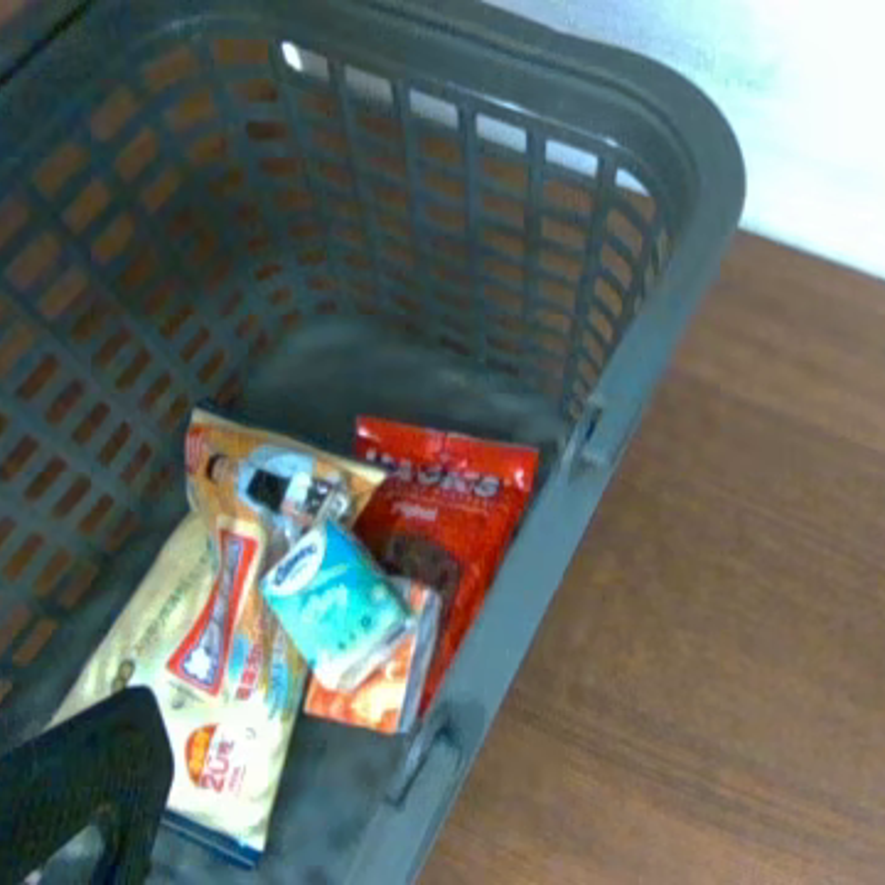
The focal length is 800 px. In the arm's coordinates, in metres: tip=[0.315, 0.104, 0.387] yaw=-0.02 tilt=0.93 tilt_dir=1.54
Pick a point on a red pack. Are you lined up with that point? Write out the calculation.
Red pack: at (446, 507)
Spot straight below the gripper: (543, 824)
Error right in the picture ≈ -0.060 m
Error up in the picture ≈ 0.164 m
Picture right, in the arm's axes = (cos(yaw), sin(yaw)) = (cos(-0.02), sin(-0.02)) = (1.000, -0.020)
Picture up, in the arm's axes = (-sin(yaw), cos(yaw)) = (0.020, 1.000)
Move = error right × picture right + error up × picture up = -0.060 × (1.000, -0.020) + 0.164 × (0.020, 1.000) = (-0.057, 0.165) m
New position = tip + move = (0.315, 0.104) + (-0.057, 0.165) = (0.258, 0.269) m
Distance to move = √((-0.057)² + 0.165²) = 0.175 m
Lined up (within 0.02 m)? 0.175 ≥ 0.02, so no
